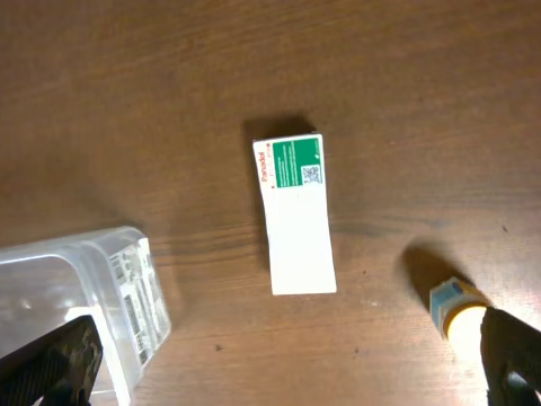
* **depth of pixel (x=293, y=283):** 0.289 meters
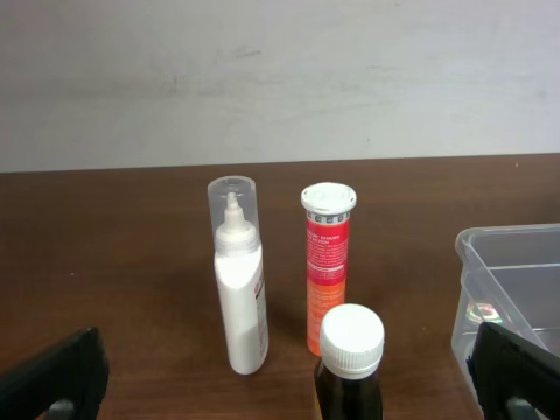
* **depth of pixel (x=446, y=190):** 0.523 meters
